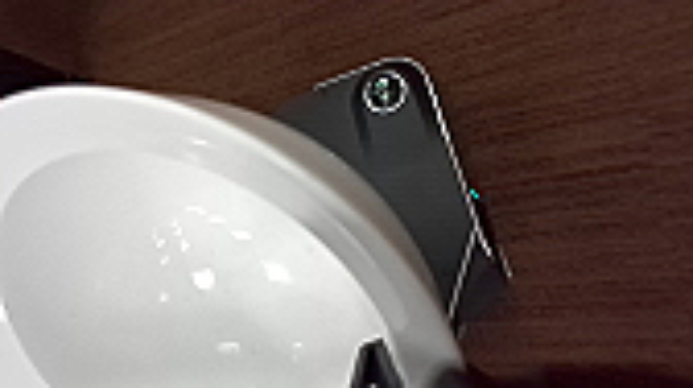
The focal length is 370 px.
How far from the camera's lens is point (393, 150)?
511 millimetres

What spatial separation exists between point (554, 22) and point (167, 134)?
0.749m

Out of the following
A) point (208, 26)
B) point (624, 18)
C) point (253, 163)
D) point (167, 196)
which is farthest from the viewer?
point (208, 26)

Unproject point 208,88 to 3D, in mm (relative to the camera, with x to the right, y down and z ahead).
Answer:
(-372, -286, 1011)

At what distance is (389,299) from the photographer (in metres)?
0.120

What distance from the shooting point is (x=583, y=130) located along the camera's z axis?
2.116ft

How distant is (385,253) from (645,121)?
2.314ft

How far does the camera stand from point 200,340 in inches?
6.76

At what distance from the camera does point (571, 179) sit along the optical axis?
0.650 meters

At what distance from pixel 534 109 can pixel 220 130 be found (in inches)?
27.15

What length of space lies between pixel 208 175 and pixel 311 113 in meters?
0.441

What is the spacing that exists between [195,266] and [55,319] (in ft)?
0.229

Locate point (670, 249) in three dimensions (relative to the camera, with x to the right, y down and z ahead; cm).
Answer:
(52.5, 9.0, 60.1)

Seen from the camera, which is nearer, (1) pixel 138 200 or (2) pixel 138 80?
(1) pixel 138 200

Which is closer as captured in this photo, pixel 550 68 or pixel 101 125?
pixel 101 125

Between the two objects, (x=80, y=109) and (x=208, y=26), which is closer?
(x=80, y=109)

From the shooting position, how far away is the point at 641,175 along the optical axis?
616 mm

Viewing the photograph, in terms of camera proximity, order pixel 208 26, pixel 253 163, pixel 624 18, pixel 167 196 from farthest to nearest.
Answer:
1. pixel 208 26
2. pixel 624 18
3. pixel 167 196
4. pixel 253 163

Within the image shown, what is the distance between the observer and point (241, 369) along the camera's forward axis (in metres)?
0.170

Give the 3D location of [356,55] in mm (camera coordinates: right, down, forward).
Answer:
(25, -303, 817)

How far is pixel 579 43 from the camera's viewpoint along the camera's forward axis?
649 millimetres

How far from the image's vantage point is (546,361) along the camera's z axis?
2.227 feet

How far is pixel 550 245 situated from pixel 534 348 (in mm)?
194
